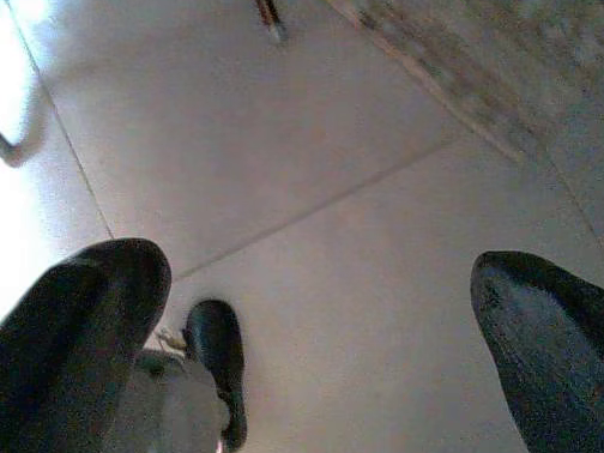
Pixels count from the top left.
From this vantage point, how far off is pixel (163, 168)? Tell me briefly. Around 63.0 cm.
Please determine how far apart the point at (469, 49) and pixel (112, 394) are. Tell me briefly. My estimate is 69.2 cm.
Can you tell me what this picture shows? It is a blurry downward view of a pale tiled floor, with two dark gripper fingers at the sides and what looks like a black shoe near the bottom left.
What's the range from the camera to pixel (177, 188)? Tell me briefly. 63.0 cm from the camera.
From where this photo was taken, how far away is the point at (469, 49)? Tell me briefly. I'd estimate 66.2 cm.
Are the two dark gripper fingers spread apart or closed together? They are spread wide apart.
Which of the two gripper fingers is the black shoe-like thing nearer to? It is next to the left gripper finger.
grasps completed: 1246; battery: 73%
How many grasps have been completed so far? 1246 grasps
